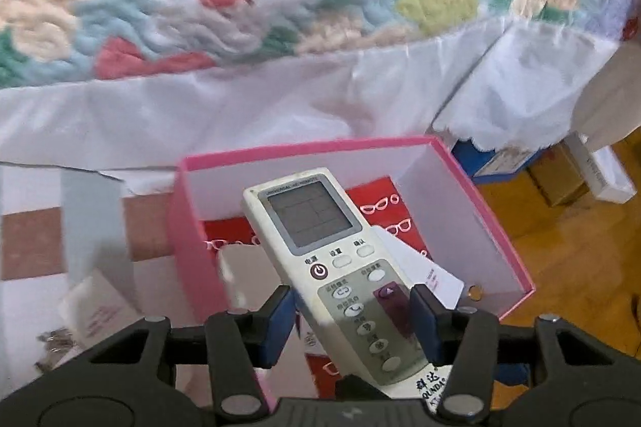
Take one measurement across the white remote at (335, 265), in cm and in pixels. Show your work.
Real span ≈ 10.4 cm
Opposite edges: (280, 178), (406, 377)
Span in pixels = √((406 − 280)² + (377 − 178)²) = 236 px
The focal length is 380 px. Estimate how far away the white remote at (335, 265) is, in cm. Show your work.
Distance = focal length × real span / span in pixels = 380 × 10.4 / 236 = 16.7 cm
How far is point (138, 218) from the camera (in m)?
0.320
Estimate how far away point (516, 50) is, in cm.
45.3
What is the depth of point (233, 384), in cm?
6.6
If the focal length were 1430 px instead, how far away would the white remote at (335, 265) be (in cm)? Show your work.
Distance = focal length × real span / span in pixels = 1430 × 10.4 / 236 = 63.0 cm
